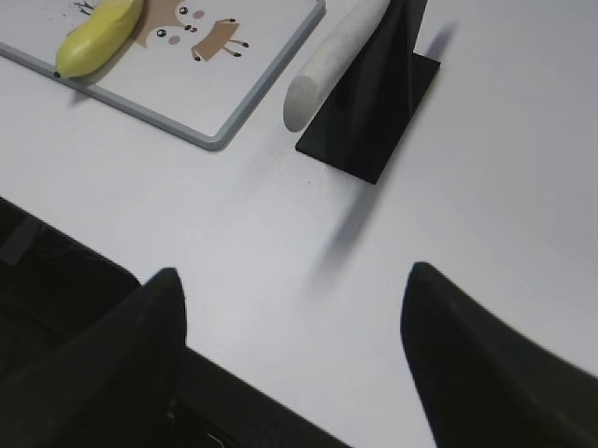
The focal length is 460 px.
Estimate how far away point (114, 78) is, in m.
0.432
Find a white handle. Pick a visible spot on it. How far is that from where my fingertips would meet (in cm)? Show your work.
Where the fingertips would meet: pixel (296, 303), depth ≈ 12.1 cm
White handle: pixel (332, 58), depth ≈ 24.8 cm
Forward = object depth − fingertip depth = 24.8 − 12.1 = 12.7 cm
Right of the fingertips ≈ 1.8 cm
Down from the fingertips ≈ -10.6 cm
Total distance = √(forward² + right² + down²) = √(12.7² + 1.8² + (-10.6)²) = 16.6 cm
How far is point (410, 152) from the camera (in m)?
0.398
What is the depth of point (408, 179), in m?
0.385
